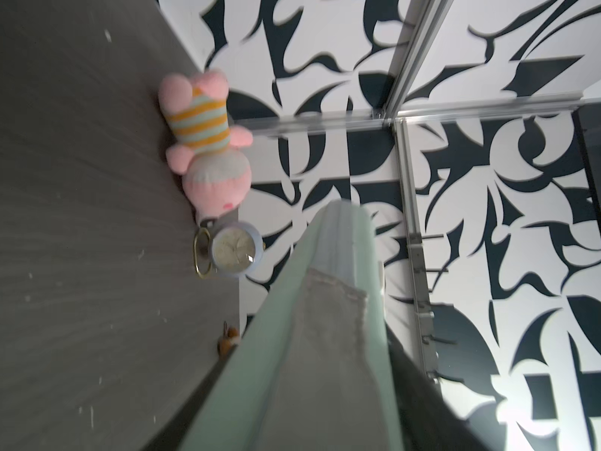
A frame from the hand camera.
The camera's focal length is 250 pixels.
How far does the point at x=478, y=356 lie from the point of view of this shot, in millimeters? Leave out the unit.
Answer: 605
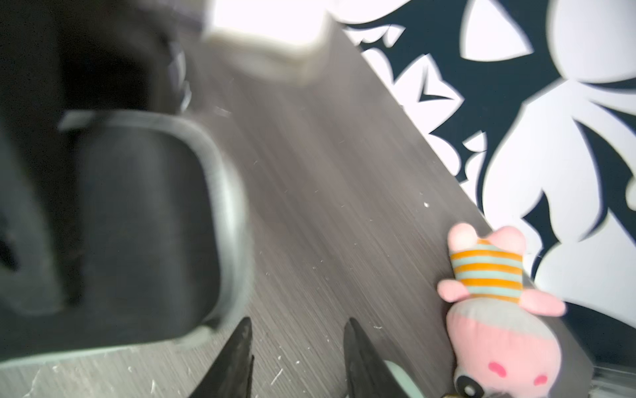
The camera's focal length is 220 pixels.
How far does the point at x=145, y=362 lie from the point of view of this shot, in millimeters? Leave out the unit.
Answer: 203
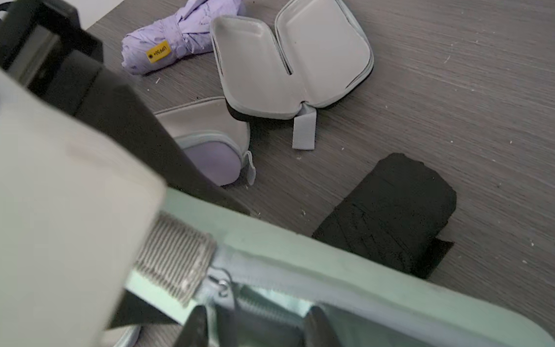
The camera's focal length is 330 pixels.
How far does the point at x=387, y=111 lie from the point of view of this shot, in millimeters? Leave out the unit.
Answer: 324
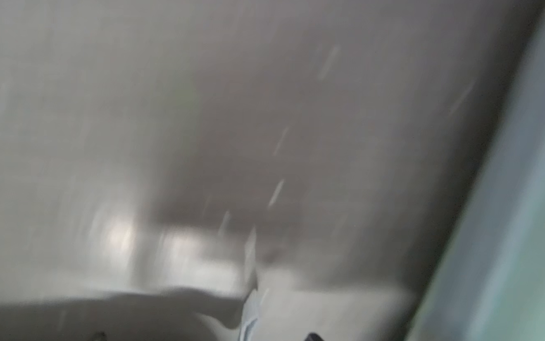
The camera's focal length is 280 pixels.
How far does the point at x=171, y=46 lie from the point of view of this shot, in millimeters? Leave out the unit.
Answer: 79
